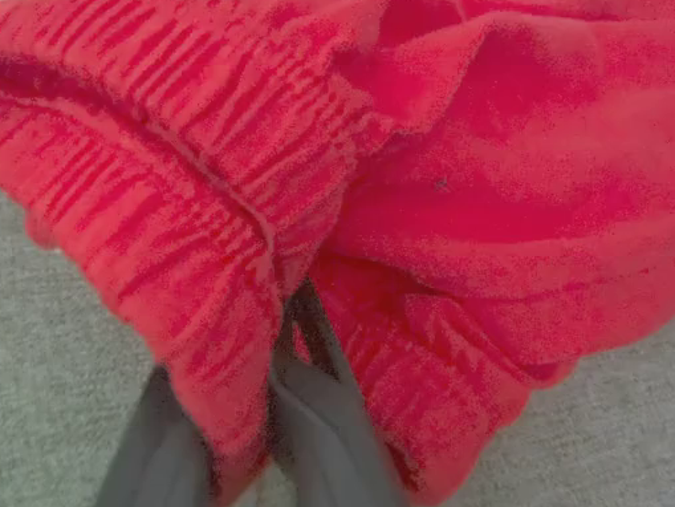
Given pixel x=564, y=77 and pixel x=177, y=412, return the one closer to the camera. pixel x=177, y=412
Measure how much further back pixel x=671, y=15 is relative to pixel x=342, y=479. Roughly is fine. 5 in
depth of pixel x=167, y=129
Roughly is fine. 3 in
